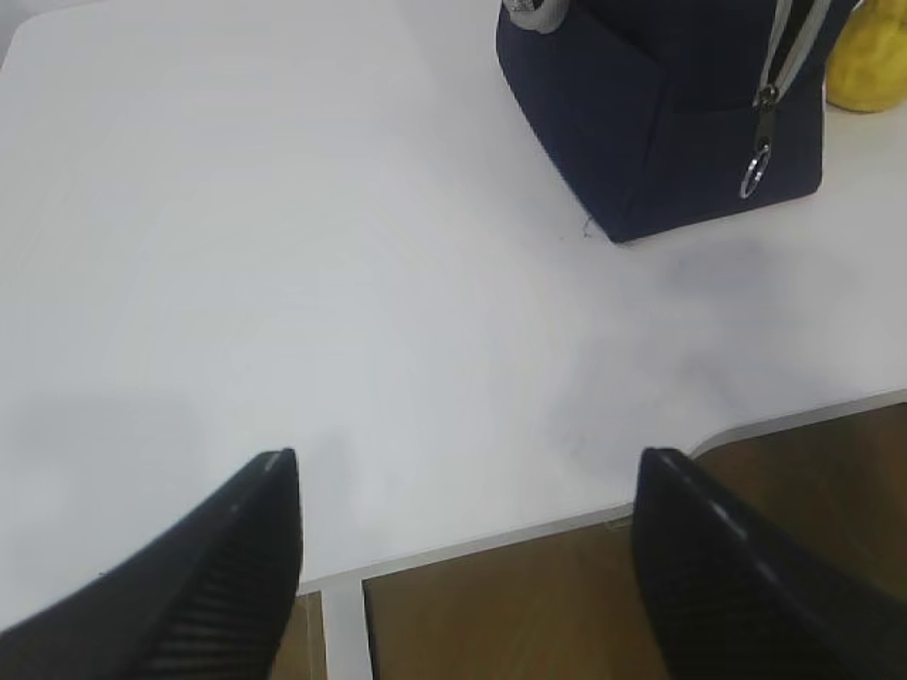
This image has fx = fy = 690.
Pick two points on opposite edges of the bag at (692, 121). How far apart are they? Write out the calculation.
Actual size ≈ 18.4 cm
Edges: (529, 121), (822, 121)
Size in pixels = 822 - 529 = 293 px
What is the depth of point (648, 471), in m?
0.110
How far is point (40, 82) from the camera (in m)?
0.608
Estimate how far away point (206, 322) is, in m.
0.431
